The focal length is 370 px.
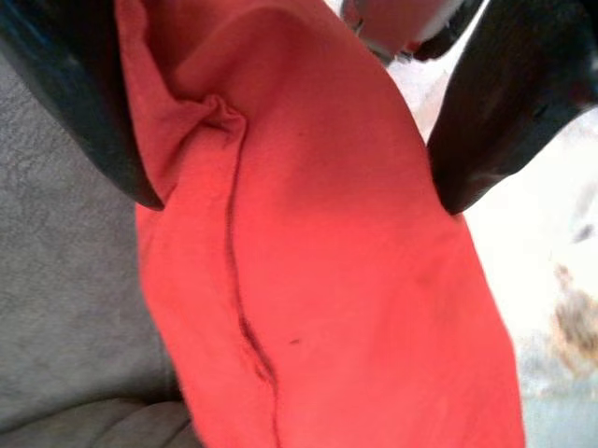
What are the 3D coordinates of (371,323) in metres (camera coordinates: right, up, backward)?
(0.016, -0.023, -0.085)

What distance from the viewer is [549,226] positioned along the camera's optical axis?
61.9 centimetres

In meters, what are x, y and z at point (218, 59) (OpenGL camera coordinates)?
(-0.015, 0.029, -0.067)

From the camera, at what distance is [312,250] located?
0.08m

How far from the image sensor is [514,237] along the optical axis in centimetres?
62.2

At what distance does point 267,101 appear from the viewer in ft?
0.23

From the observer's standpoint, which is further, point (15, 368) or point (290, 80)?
point (15, 368)

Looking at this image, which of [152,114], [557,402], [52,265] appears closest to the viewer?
[152,114]

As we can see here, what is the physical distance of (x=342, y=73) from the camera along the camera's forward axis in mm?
75

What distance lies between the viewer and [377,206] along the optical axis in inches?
3.13

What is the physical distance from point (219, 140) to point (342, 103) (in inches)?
1.04

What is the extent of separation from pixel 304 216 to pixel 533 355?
77.0cm

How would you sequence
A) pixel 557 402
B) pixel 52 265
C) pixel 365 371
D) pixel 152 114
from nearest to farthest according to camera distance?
pixel 152 114
pixel 365 371
pixel 52 265
pixel 557 402

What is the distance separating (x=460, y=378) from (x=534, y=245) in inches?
25.13

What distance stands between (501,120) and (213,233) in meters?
0.06

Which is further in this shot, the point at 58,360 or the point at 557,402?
the point at 557,402

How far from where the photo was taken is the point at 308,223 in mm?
78

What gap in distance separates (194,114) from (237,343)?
0.05 meters

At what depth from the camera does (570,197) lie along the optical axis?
60.9 centimetres

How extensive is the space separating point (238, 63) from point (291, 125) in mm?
15

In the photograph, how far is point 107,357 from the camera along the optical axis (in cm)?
18.8

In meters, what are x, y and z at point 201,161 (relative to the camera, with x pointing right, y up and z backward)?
(-0.019, 0.011, -0.069)

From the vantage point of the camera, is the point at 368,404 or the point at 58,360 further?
the point at 58,360
